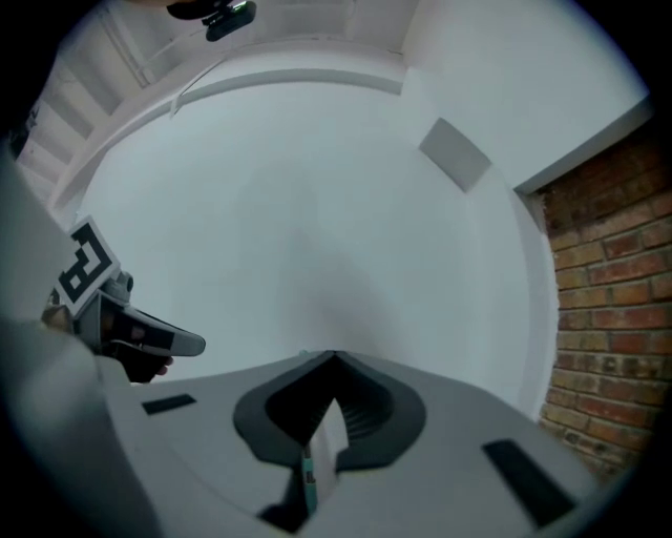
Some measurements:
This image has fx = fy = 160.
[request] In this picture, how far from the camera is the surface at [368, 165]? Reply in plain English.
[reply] About 398 millimeters from the camera.
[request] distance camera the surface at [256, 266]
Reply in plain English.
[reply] It's 330 millimeters away.
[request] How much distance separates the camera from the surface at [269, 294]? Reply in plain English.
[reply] Approximately 323 millimeters.
